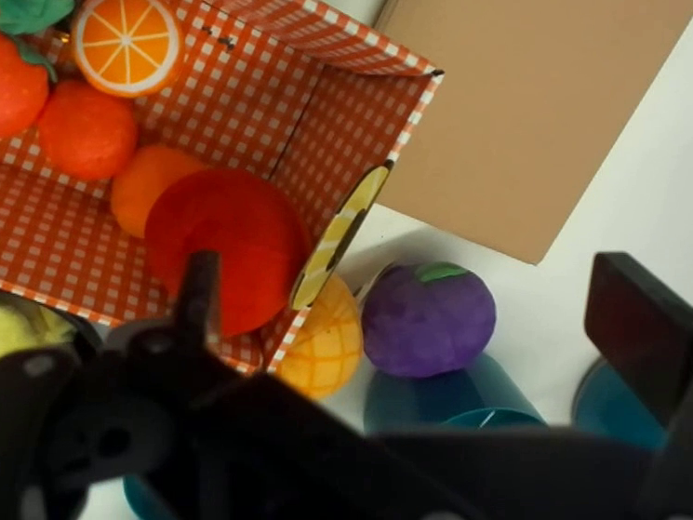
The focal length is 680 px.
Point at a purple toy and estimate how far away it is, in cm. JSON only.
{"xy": [430, 322], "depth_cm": 40.1}
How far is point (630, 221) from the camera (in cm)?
46.9
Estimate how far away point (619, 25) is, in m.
0.41
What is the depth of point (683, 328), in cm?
12.4
